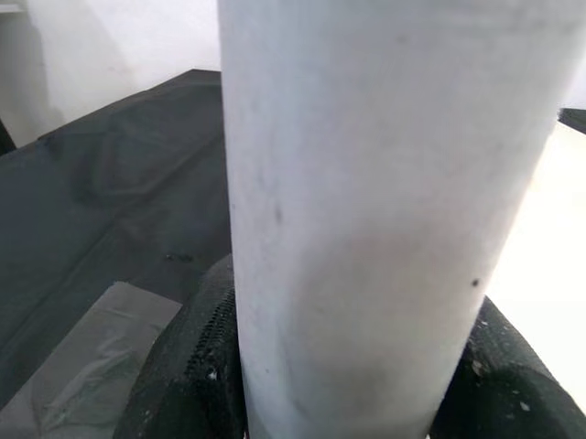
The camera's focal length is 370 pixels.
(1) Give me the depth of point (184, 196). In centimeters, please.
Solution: 27.3
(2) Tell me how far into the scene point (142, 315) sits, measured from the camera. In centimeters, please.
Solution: 18.7
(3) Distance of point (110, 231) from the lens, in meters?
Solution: 0.237
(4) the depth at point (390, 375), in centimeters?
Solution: 5.3
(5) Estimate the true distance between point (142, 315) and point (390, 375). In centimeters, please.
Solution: 16.4
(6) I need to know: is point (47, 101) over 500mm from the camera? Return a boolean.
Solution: True
